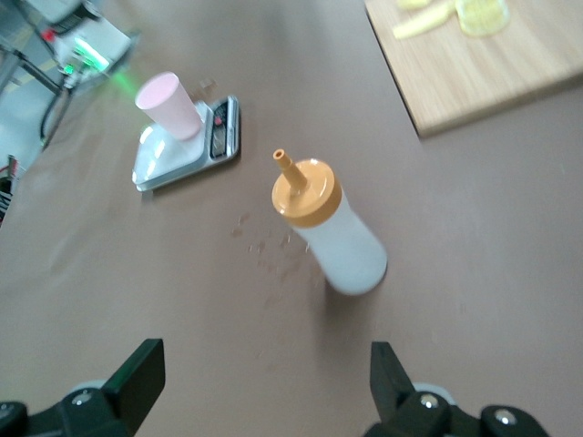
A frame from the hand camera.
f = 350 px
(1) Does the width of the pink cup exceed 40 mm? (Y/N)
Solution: Y
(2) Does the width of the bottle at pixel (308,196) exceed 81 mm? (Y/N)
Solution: N
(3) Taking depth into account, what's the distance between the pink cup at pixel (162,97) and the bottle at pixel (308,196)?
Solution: 371 mm or so.
